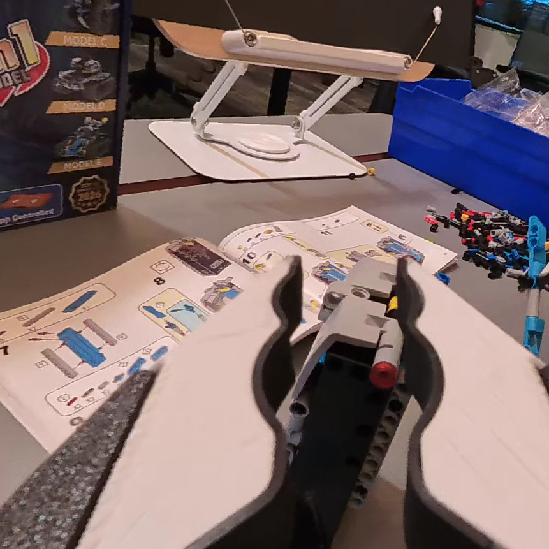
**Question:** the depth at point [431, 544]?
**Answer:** about 2.7 inches

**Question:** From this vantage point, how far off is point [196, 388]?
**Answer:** about 3.6 inches

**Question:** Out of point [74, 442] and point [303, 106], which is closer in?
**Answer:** point [74, 442]

